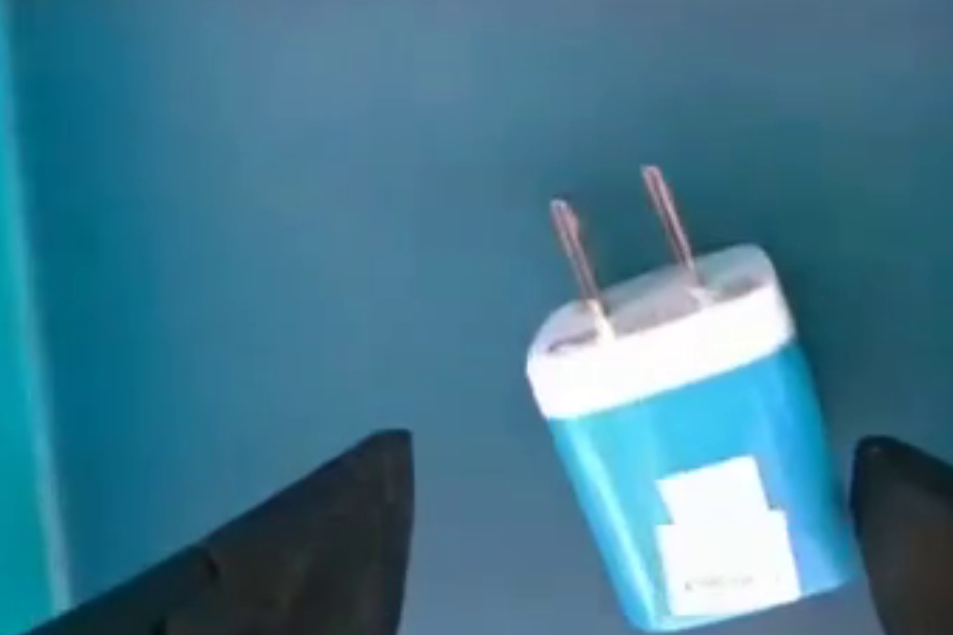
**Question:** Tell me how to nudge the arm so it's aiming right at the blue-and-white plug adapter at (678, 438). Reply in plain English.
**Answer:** Needs 0.3 cm to the right and 0.9 cm up to point at the blue-and-white plug adapter at (678, 438).

